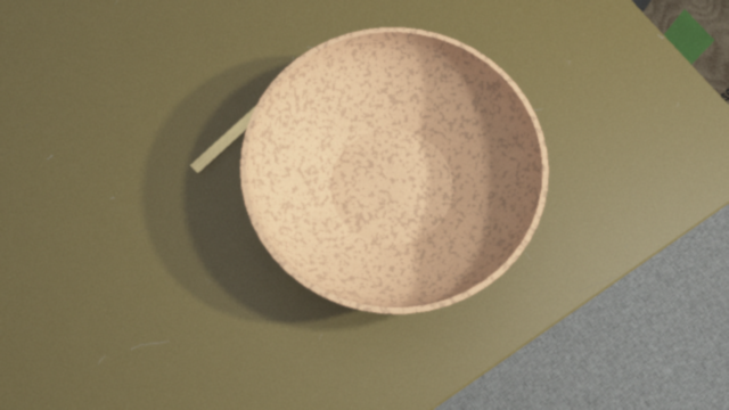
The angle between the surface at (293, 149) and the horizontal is 36°.
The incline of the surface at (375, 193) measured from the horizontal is 0°.
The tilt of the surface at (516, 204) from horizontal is 48°.
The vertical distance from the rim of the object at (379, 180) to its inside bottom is 5.6 centimeters.
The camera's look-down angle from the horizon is 72°.
